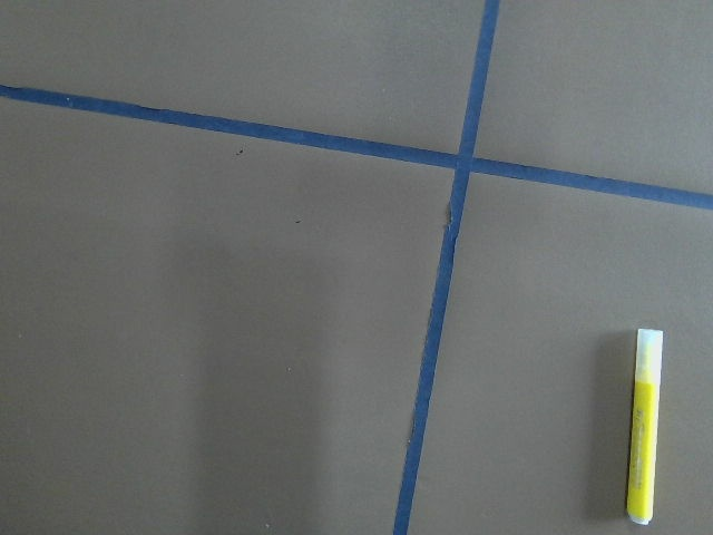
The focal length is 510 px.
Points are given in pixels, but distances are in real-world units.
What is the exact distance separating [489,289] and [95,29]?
0.342 metres

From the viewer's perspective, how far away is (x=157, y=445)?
1.227ft

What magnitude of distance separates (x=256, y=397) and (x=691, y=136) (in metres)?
0.358

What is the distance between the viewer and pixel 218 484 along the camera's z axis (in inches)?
14.66

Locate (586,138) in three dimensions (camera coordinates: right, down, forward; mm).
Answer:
(160, -89, 361)

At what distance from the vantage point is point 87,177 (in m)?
0.375

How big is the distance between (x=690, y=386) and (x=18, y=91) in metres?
0.527

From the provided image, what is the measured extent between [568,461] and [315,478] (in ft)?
0.589

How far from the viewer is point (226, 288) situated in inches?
14.63

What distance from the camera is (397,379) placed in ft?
1.204

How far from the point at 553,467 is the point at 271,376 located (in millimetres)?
210

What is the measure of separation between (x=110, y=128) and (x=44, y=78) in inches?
2.48

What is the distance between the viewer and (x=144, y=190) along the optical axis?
1.226ft

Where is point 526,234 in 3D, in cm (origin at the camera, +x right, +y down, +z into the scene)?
(11.9, -2.2, 36.3)

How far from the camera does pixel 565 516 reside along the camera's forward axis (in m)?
0.363

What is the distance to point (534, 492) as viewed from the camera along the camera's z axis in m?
0.364

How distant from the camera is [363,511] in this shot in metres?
0.368

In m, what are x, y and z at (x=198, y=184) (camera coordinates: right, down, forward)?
(-0.115, -0.059, 0.372)
